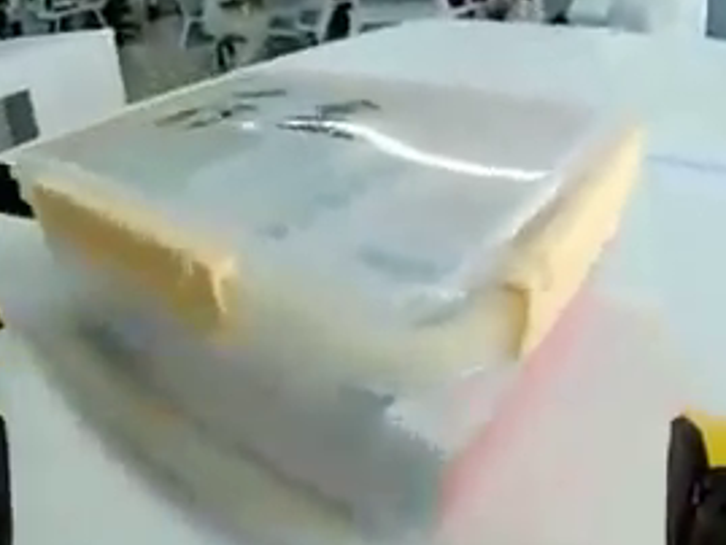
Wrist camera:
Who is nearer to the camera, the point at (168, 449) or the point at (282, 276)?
That would be the point at (282, 276).

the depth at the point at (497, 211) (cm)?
Around 16.5cm.

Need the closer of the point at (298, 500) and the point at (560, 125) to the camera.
I'd say the point at (298, 500).

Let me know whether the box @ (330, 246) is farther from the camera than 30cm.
No.

